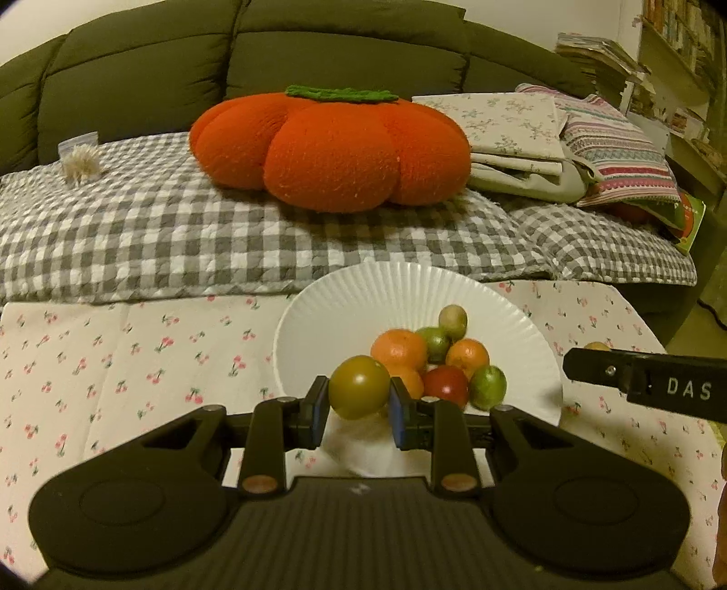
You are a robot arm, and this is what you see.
Input: Which is the closer of the two, the green-brown tomato seen at (359,387) or the red tomato seen at (446,385)?
Output: green-brown tomato
Input: How much is the distance from the large orange fruit seen at (399,350) to the green lime seen at (487,387)? (Unit: metres) Number only.
Output: 0.067
Input: Which one is more distant from the lens: the orange pumpkin cushion or the large orange fruit seen at (399,350)?
Output: orange pumpkin cushion
Input: How wide should I open the fingers to get around the yellowish-green fruit seen at (453,321)? (Unit: metres) Number only.
Output: 0.027
